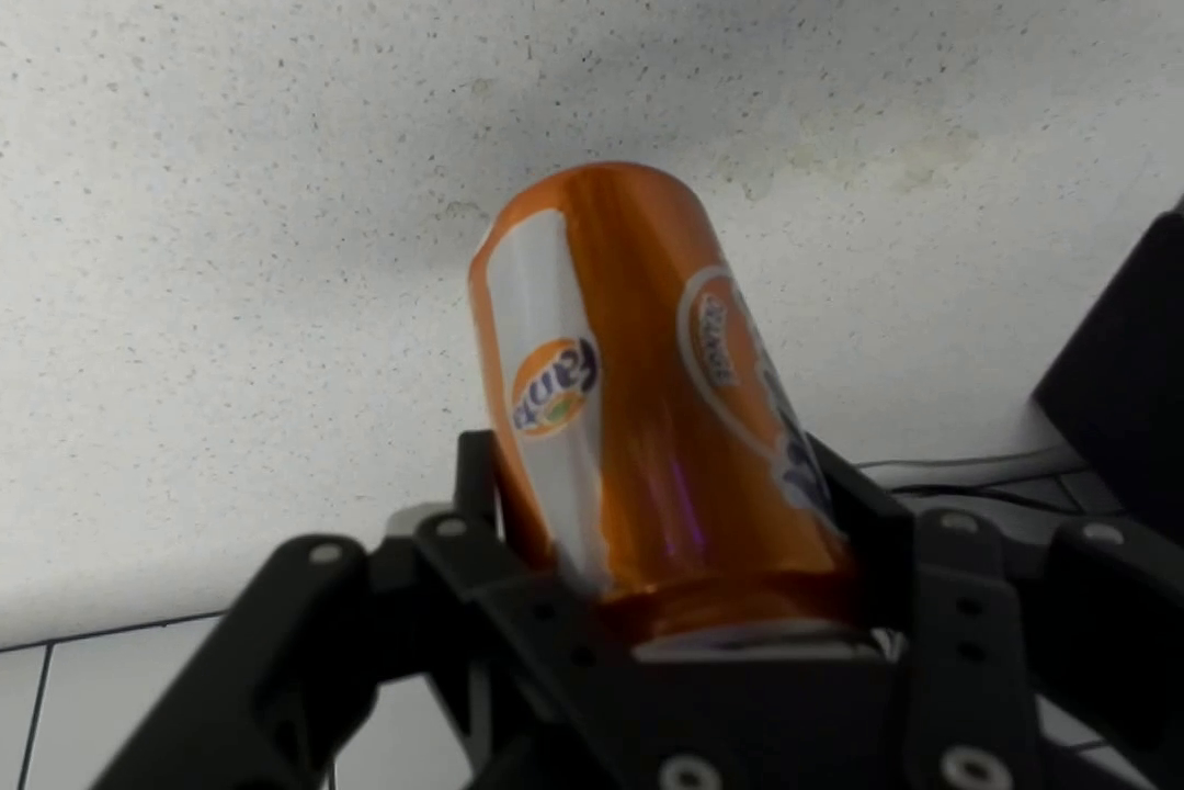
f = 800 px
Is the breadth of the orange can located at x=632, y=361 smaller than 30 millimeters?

no

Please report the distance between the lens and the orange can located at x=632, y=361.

140 millimeters

